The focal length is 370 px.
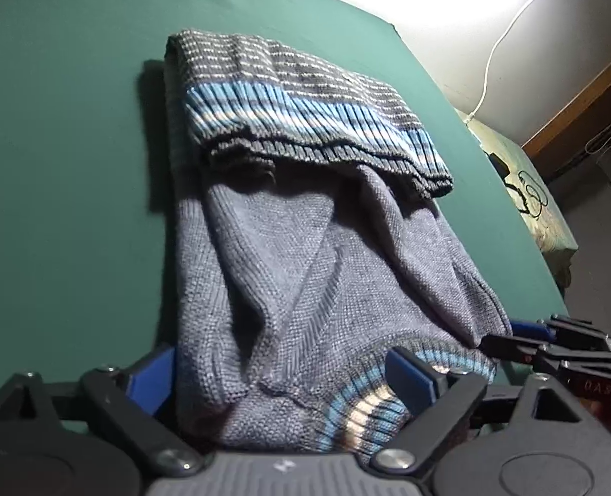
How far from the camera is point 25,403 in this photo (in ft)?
0.243

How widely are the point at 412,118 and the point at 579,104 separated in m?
1.337

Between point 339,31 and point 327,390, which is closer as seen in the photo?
point 327,390

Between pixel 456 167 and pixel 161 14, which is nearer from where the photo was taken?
pixel 161 14

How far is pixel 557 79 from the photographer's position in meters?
1.014

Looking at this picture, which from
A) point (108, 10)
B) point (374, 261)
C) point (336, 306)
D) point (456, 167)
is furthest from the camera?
point (456, 167)

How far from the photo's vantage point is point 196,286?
16.2 cm

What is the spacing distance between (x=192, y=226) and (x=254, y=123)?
0.240 ft

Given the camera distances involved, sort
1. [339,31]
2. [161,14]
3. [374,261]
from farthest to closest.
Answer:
[339,31] > [161,14] > [374,261]

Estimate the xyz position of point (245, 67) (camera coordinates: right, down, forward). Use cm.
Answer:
(-4.0, -12.4, 23.3)

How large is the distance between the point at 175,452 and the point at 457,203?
15.23 inches

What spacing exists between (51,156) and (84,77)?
8.7 cm

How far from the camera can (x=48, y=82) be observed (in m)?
0.202

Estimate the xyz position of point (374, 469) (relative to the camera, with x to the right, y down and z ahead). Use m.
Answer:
(0.013, 0.039, 0.058)

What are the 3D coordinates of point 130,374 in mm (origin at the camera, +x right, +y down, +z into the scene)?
(-53, 39, 100)

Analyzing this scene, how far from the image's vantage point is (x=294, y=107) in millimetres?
250

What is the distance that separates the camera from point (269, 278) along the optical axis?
6.75 inches

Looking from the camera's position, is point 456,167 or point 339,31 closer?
point 456,167

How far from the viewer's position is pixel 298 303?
194 mm

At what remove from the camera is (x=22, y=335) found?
12.5 centimetres

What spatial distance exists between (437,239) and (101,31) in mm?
347

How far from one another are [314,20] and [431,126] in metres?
0.249

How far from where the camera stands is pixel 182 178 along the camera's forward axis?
20.2cm
